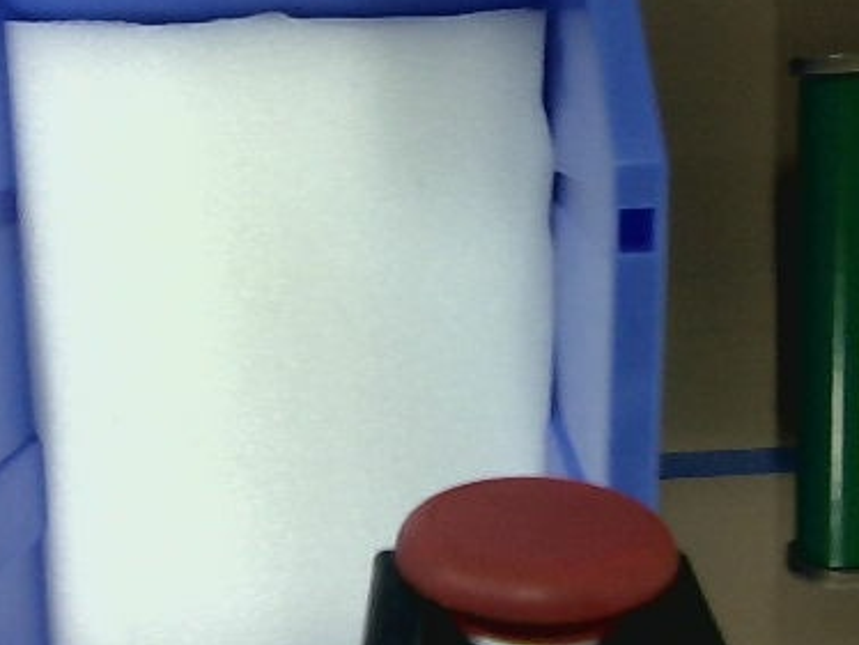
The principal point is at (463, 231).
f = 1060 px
Using a camera-centered coordinate system with x forward, y left, z up, where is the red-capped button, in centimetres?
13.5, -0.9, -4.1
